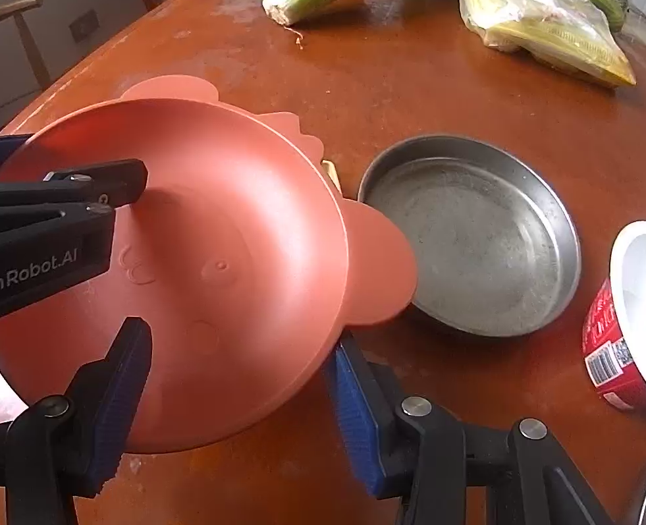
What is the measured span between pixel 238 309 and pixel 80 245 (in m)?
0.066

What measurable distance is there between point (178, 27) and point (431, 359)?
396 mm

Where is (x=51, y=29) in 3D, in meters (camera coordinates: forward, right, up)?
(0.810, -0.738, 0.652)

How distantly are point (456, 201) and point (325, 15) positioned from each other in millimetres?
272

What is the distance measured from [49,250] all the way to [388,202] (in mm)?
193

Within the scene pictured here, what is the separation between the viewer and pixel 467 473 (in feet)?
0.244

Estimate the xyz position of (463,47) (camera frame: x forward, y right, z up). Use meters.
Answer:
(0.360, 0.155, 0.212)

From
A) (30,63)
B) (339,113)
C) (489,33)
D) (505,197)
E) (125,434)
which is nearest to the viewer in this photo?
(125,434)

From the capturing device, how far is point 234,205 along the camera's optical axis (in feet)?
0.516

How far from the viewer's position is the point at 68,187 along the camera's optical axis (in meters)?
0.100

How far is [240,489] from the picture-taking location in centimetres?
15.3

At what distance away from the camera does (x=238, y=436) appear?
0.166m

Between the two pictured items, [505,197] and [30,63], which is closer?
[505,197]

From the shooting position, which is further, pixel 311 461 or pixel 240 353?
pixel 311 461

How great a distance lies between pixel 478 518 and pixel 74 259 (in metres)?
0.188

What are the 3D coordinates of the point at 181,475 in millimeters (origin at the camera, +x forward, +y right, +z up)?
(153, -57, -95)

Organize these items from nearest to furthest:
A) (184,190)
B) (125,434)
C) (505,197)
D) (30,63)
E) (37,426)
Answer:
(37,426) → (125,434) → (184,190) → (505,197) → (30,63)

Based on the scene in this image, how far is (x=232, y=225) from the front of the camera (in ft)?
0.509

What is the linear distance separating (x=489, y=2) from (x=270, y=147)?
1.148 feet

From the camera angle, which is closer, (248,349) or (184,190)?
(248,349)

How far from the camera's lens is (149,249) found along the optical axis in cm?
15.1

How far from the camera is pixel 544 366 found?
0.192 meters

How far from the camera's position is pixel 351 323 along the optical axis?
0.117 meters
